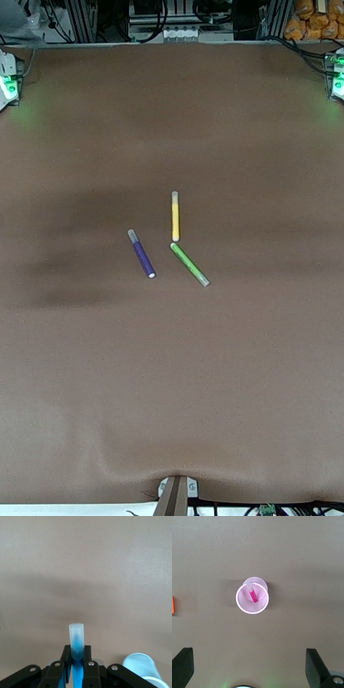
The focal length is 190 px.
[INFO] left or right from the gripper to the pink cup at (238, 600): left
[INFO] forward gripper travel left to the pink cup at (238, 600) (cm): 37.5
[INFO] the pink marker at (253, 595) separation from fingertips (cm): 43.6
